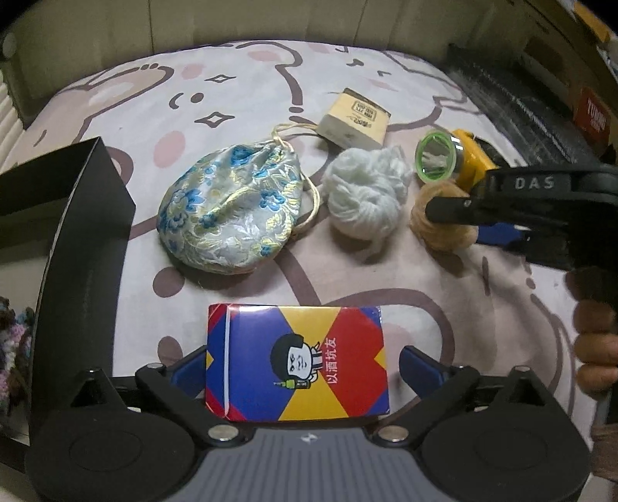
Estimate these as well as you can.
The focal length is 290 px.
- Is point <431, 487> further away from the camera than point <284, 414>?
- no
- Would you say point <75, 261> or point <468, 214> is farther from the camera?
- point <468, 214>
- For this photo, is point <471, 130> or point <249, 94> closer to the camera?
- point <249, 94>
- Point <498, 105> closer than 20 cm to the lens?
- no
